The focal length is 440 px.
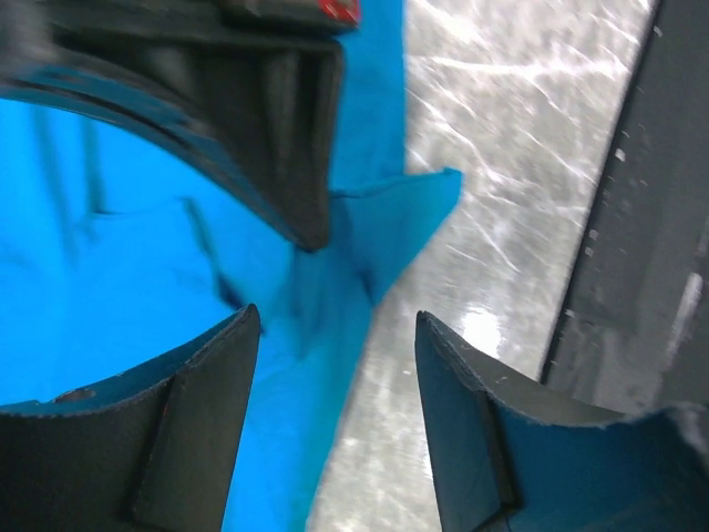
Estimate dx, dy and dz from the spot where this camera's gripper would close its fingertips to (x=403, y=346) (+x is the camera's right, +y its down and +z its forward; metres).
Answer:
(0.040, 0.034, 0.138)

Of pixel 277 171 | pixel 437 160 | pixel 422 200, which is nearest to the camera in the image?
pixel 277 171

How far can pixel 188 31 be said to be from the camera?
11.1 cm

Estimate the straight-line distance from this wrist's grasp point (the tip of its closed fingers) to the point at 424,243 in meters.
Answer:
0.136

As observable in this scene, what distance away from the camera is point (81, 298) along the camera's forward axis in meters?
0.307

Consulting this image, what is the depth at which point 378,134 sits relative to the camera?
285 mm

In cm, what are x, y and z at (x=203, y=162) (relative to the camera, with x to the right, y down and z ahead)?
(-5.1, -3.6, 14.7)

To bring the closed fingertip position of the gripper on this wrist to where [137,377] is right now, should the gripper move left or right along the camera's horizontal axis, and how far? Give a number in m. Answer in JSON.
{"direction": "left", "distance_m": 0.037}

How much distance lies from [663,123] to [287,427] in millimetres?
308

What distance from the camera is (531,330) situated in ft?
0.913

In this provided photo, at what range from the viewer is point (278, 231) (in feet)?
0.581

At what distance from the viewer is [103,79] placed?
0.100 meters

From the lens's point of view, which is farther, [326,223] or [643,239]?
[643,239]

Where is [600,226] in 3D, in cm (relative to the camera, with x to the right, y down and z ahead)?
(15.6, -2.7, 27.1)

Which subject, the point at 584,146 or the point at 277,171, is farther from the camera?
the point at 584,146

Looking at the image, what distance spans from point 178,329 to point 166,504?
0.236 meters

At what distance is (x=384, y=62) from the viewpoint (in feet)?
0.933

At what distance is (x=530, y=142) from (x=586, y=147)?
35 mm

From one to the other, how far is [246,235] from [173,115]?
7.02 inches

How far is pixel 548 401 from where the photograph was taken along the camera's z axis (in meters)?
0.073

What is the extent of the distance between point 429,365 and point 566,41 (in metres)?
0.255

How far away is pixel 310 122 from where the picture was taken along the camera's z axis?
0.547ft

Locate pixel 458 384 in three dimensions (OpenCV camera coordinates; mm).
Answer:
(22, 24, 91)

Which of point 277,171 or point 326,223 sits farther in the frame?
point 326,223

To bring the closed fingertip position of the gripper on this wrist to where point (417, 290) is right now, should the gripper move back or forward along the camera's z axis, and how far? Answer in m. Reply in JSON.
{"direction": "forward", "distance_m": 0.137}

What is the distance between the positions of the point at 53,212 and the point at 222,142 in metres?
0.245

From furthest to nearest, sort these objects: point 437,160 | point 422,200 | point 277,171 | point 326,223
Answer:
point 437,160 → point 422,200 → point 326,223 → point 277,171
